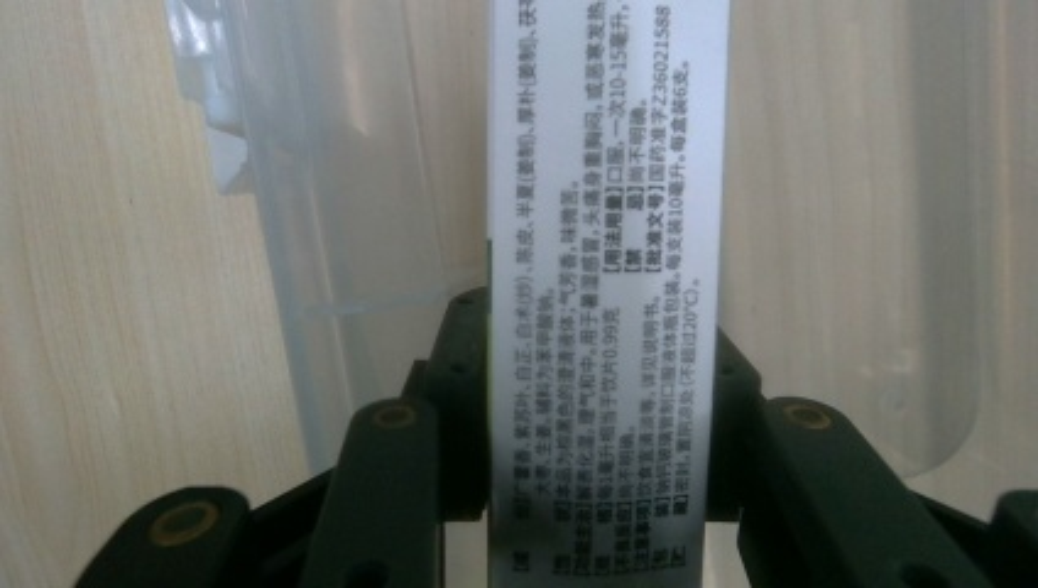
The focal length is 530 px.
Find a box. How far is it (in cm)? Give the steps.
Pixel: (601, 221)
Endpoints: (489, 291), (714, 296)
Span in the image = √((714 − 489)² + (296 − 291)²) = 225 px
True span ≈ 3.0 cm
Depth = focal length × true span / span in the image = 530 × 3.0 / 225 = 7.1 cm
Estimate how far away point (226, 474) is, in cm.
19.2
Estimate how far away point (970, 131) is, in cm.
17.6
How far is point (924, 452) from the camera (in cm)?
19.3
